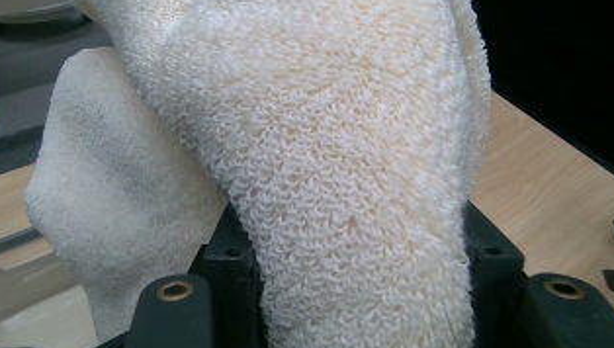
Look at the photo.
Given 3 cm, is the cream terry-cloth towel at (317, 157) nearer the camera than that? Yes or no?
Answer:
No
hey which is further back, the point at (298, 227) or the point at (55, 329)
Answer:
point at (55, 329)
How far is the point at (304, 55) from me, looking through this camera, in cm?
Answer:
7.9
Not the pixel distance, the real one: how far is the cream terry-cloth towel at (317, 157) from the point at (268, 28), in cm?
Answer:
2.7
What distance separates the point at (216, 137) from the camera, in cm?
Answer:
7.9
